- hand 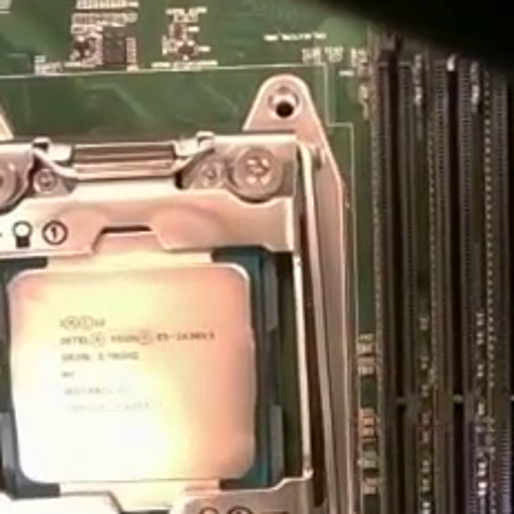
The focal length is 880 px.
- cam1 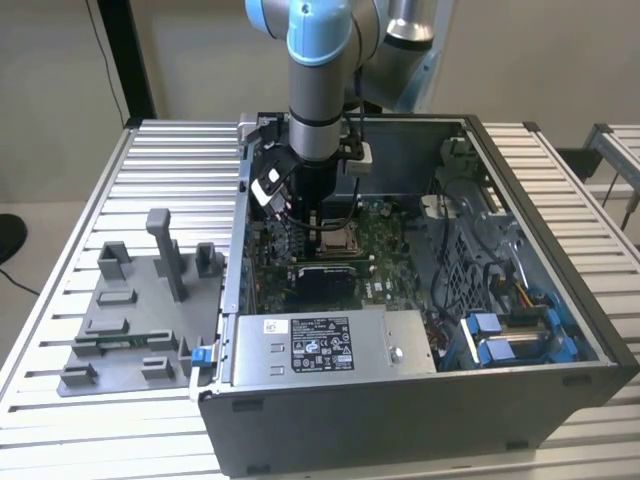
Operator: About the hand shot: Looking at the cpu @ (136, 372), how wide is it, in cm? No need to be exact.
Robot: Around 4 cm across.
